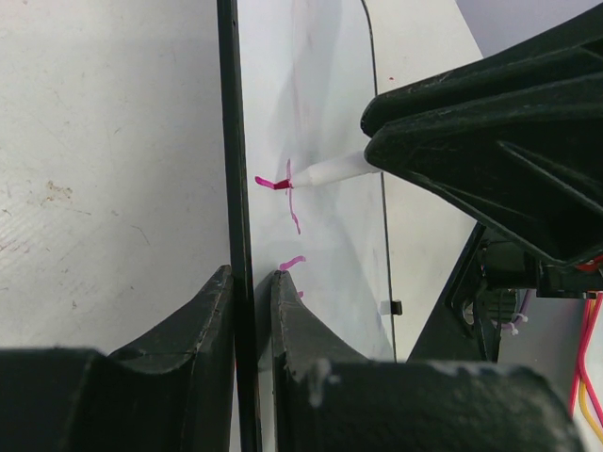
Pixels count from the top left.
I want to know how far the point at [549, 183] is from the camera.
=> 13.4 cm.
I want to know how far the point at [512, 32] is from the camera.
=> 63.1 cm.
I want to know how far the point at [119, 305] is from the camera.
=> 26.6 cm.
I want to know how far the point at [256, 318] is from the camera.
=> 13.3 cm.
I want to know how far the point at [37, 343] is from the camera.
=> 23.3 cm.
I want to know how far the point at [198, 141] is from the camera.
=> 31.8 cm.
